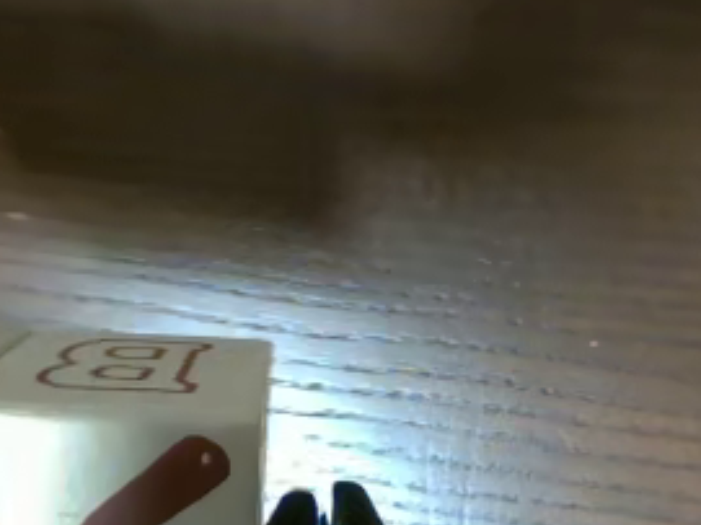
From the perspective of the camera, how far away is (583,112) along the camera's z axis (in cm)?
14.1

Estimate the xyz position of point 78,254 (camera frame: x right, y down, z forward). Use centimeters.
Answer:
(-5.1, -0.1, 15.4)

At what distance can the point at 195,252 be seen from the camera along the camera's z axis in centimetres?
15.2

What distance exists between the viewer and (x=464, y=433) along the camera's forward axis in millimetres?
153

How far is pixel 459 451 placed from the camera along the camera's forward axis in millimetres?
154

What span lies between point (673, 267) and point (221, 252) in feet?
0.256

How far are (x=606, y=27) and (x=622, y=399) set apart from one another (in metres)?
0.063

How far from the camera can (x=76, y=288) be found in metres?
0.156

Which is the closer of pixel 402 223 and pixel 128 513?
pixel 128 513

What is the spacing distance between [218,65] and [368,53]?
0.086 ft

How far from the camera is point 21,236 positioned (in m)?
0.155

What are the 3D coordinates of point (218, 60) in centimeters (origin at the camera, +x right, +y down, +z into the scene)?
(-2.3, -3.5, 14.5)

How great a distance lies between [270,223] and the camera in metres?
0.150

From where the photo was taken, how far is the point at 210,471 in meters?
0.081

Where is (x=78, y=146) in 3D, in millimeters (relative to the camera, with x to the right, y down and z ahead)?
(-50, -21, 150)

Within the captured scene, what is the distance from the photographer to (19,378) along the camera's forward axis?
0.089 metres

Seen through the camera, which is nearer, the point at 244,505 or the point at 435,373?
the point at 244,505

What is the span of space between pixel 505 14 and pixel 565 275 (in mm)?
45

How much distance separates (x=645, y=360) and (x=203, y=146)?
86 millimetres

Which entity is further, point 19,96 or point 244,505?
point 19,96
